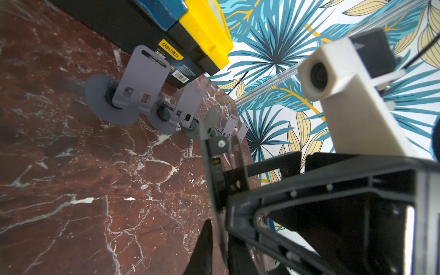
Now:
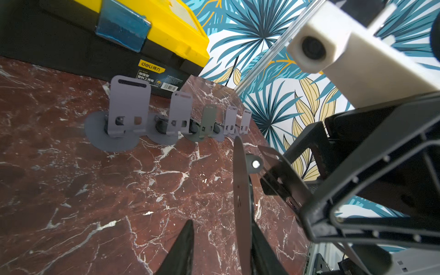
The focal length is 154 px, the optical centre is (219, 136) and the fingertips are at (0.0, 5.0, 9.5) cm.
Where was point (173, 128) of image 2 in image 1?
[176, 118]
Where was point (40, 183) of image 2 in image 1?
[18, 131]
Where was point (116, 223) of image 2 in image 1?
[93, 200]
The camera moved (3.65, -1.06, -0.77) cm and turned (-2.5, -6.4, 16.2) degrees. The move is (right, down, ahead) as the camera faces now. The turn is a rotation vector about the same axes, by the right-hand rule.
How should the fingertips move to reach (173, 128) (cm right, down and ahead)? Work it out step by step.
Same point in image 1: (176, 118)
Lens distortion: small
Corrected for the turn = (176, 118) rotated by (2.5, 6.4, -16.2) degrees = (190, 122)
Parallax in x = 190 - 173 = 17 px
Pixels from centre = 190 - 219 = -29 px
Depth = (focal length * move right - pixels from centre * move ahead) / parallax = (154 * 3.65 - (-29) * (-0.77)) / 17 = (562.1 - 22.33) / 17 = 539.77 / 17 = 31.8 cm
Right of the camera = (x - centre x) * depth / focal length = (173 - 219) * 31.8 / 154 = -9.5 cm
Down from the camera = (y - centre y) * depth / focal length = (128 - 136) * 31.8 / 154 = -1.7 cm
Offset = (right, down, depth) - fingertips = (-9.5, -1.7, 31.8) - (0.0, 5.0, 9.5) = (-9.5, -6.7, 22.3) cm
If I closed now, would that point be between the fingertips? no
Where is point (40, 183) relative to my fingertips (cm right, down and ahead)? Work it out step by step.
Same point in image 1: (18, 131)
Lens distortion: small
Corrected for the turn = (18, 131) rotated by (2.5, 6.4, -16.2) degrees = (64, 172)
Parallax in x = 64 - 40 = 24 px
Pixels from centre = 64 - 219 = -155 px
Depth = (focal length * move right - pixels from centre * move ahead) / parallax = (154 * 3.65 - (-155) * (-0.77)) / 24 = (562.1 - 119.35) / 24 = 442.75 / 24 = 18.4 cm
Right of the camera ≈ -21.4 cm
Down from the camera ≈ 5.3 cm
Offset = (right, down, depth) - fingertips = (-21.4, 5.3, 18.4) - (0.0, 5.0, 9.5) = (-21.4, 0.3, 8.9) cm
If I closed now, would that point be between the fingertips? no
